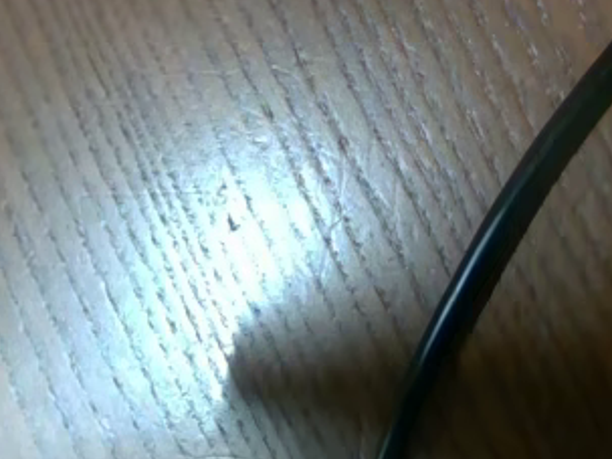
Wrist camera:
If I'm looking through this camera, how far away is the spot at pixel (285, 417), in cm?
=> 11.4
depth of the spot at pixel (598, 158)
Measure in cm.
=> 9.0
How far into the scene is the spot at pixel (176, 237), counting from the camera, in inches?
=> 4.6
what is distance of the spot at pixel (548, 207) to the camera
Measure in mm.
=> 93
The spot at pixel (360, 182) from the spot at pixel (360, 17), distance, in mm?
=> 25
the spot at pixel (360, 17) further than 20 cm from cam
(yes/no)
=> no
